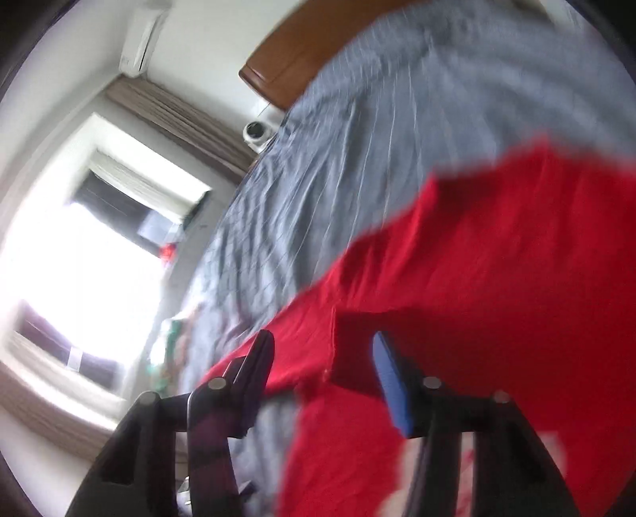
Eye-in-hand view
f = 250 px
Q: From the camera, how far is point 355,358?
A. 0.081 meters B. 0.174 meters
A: B
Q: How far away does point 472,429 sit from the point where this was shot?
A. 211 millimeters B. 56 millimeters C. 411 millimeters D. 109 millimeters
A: B
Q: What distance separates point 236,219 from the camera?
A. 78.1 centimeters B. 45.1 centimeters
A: A
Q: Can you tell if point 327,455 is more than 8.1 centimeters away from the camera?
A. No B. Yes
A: B
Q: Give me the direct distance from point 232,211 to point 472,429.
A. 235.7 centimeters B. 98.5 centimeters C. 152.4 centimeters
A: B
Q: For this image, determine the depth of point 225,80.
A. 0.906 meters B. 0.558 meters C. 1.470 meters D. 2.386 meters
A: C
